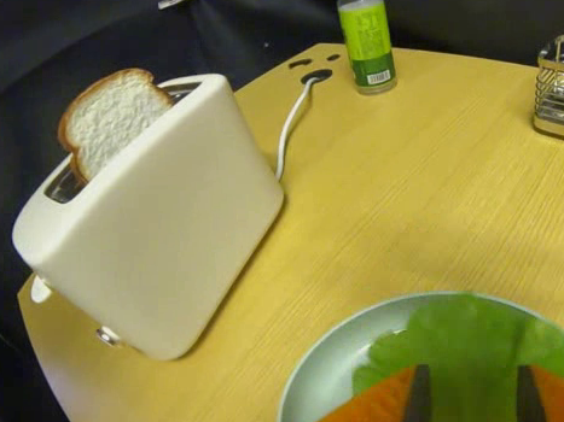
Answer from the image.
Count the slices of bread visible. one slice
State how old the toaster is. I can't tell the toaster's age from a photo.
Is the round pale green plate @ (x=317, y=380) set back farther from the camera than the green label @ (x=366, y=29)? nope
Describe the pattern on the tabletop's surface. fine wood grain lines
